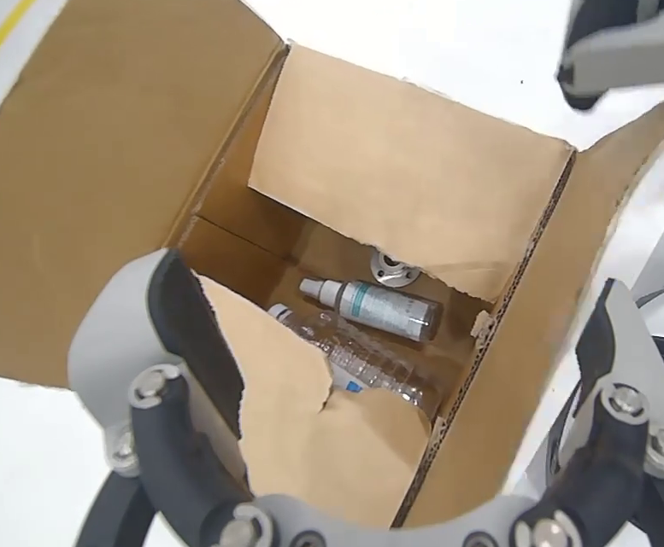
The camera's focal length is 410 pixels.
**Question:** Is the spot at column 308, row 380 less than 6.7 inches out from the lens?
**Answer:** no

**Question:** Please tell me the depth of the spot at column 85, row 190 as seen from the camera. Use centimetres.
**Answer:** It's about 28.3 centimetres away.

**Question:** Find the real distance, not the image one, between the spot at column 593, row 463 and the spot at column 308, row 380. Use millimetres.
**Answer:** That's roughly 207 millimetres.

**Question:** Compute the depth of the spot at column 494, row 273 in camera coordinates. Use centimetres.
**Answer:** That's 25.5 centimetres.

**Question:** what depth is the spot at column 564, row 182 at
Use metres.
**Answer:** 0.224 metres, roughly.

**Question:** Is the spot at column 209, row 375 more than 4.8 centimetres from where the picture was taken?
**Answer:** yes

